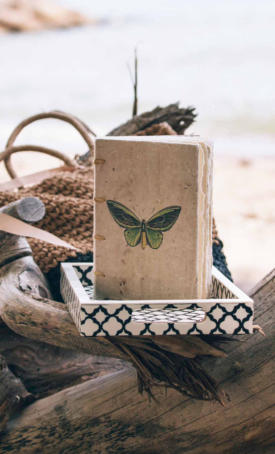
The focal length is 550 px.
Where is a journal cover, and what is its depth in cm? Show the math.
Position in the image: (152, 217)
Edge pixels: (151, 299), (152, 137)
Size in the image = sqrt((152 - 151)^2 + (299 - 137)^2) = 162 px
Physical size: about 23.4 cm
Distance from the camera = focal length * physical size / size in the image = 550 * 23.4 / 162 = 79.4 cm
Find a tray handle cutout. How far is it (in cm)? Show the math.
Position in the image: (169, 315)
Edge pixels: (131, 316), (205, 315)
Size in the image = sqrt((205 - 131)^2 + (316 - 315)^2) = 74 px
Physical size: about 9.8 cm
Distance from the camera = focal length * physical size / size in the image = 550 * 9.8 / 74 = 72.8 cm
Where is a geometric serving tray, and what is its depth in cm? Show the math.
Position in the image: (154, 312)
Edge pixels: (64, 301), (252, 316)
Size in the image = sqrt((252 - 64)^2 + (316 - 301)^2) = 189 px
Physical size: about 25.8 cm
Distance from the camera = focal length * physical size / size in the image = 550 * 25.8 / 189 = 75.1 cm
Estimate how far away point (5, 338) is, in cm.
111.2
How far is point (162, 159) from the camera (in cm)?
77.9
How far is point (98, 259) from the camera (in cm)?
80.7
